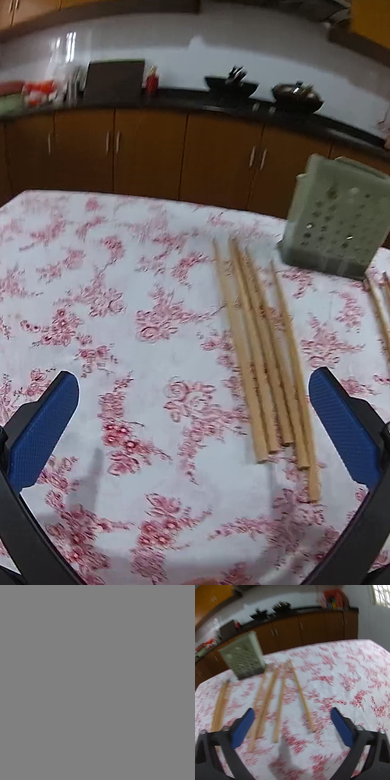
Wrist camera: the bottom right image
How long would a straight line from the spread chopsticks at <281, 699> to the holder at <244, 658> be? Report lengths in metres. approx. 0.182 m
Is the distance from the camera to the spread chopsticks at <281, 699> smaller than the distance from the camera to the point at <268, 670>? yes
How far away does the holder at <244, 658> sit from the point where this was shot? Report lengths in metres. approx. 0.270 m
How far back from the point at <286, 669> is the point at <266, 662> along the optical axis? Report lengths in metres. approx. 0.069 m
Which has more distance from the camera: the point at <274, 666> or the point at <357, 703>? the point at <274, 666>
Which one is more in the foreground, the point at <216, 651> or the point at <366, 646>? the point at <366, 646>
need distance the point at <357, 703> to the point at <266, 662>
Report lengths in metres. approx. 0.355 m
